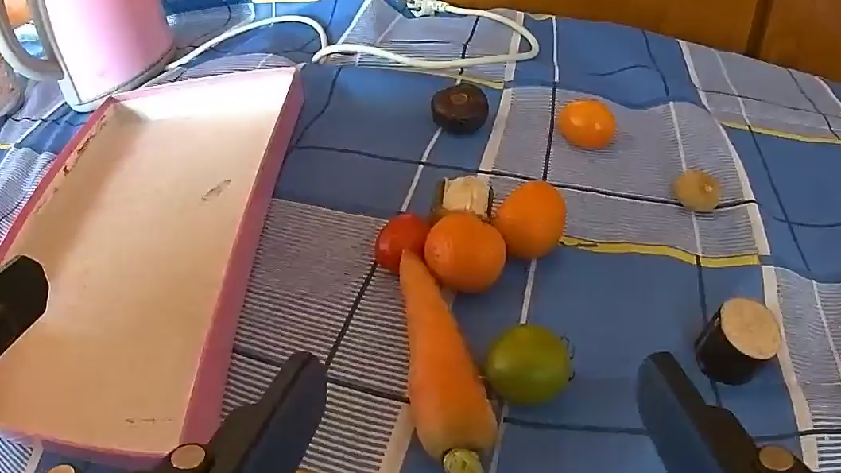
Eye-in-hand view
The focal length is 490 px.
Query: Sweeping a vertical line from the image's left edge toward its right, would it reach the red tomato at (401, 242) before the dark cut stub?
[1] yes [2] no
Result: 1
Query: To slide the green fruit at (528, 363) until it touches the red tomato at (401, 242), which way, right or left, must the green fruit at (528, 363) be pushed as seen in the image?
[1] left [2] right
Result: 1
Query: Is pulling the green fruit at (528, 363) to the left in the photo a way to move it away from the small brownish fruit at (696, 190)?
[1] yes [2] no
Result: 1
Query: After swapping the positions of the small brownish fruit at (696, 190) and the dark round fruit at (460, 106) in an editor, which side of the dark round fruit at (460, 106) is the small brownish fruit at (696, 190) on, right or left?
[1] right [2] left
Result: 2
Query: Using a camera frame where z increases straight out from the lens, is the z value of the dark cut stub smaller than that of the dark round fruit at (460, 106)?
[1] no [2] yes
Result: 2
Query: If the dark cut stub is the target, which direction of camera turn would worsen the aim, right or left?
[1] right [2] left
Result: 2
